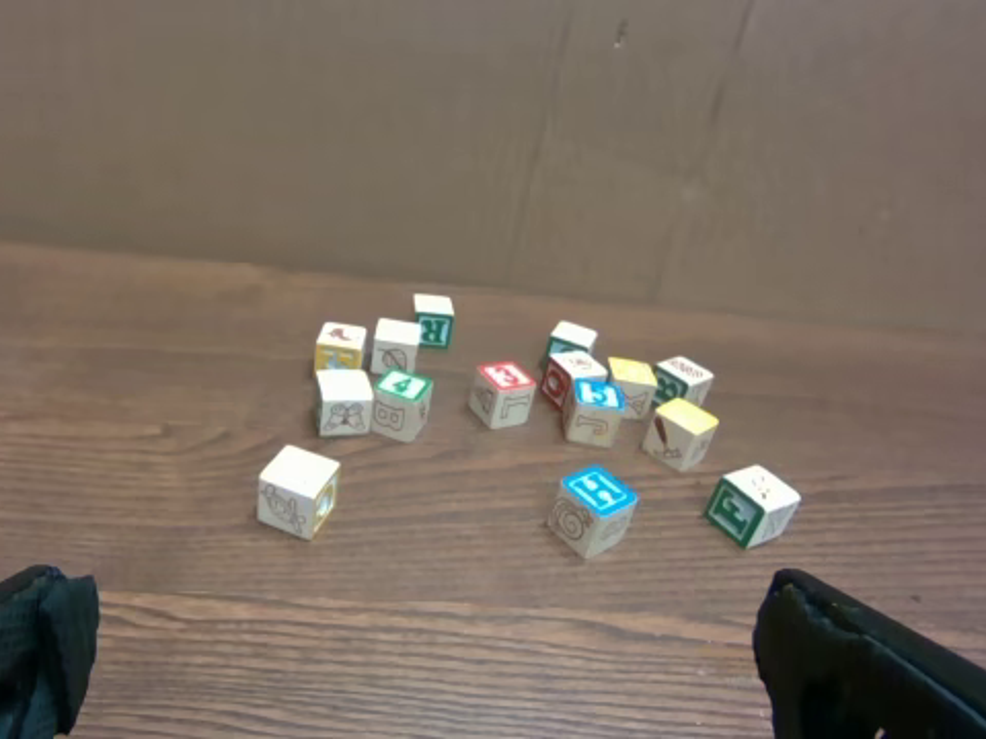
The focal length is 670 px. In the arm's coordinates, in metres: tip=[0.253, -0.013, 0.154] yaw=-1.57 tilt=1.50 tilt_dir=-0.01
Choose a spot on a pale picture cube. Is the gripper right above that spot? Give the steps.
Pale picture cube: at (300, 475)
Going straight down, the gripper lands: below the picture
Error right in the picture ~ -0.030 m
Error up in the picture ~ 0.189 m
Picture right, in the arm's axes = (cos(yaw), sin(yaw)) = (cos(-1.57), sin(-1.57)) = (0.001, -1.000)
Picture up, in the arm's axes = (-sin(yaw), cos(yaw)) = (1.000, 0.001)
Move = error right * picture right + error up * picture up = -0.030 * (0.001, -1.000) + 0.189 * (1.000, 0.001) = (0.189, 0.030) m
Goal = tip + move = (0.253, -0.013) + (0.189, 0.030) = (0.442, 0.017) m
Distance to move = sqrt(0.189**2 + 0.030**2) = 0.191 m
Lined up (within 0.02 m)? 0.191 >= 0.02, so no
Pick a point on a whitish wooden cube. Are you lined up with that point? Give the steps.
Whitish wooden cube: at (752, 506)
Going straight down, the gripper lands: below the picture
Error right in the picture ~ 0.208 m
Error up in the picture ~ 0.206 m
Picture right, in the arm's axes = (cos(yaw), sin(yaw)) = (cos(-1.57), sin(-1.57)) = (0.001, -1.000)
Picture up, in the arm's axes = (-sin(yaw), cos(yaw)) = (1.000, 0.001)
Move = error right * picture right + error up * picture up = 0.208 * (0.001, -1.000) + 0.206 * (1.000, 0.001) = (0.206, -0.208) m
Goal = tip + move = (0.253, -0.013) + (0.206, -0.208) = (0.459, -0.221) m
Distance to move = sqrt(0.206**2 + (-0.208)**2) = 0.293 m
Lined up (within 0.02 m)? 0.293 >= 0.02, so no
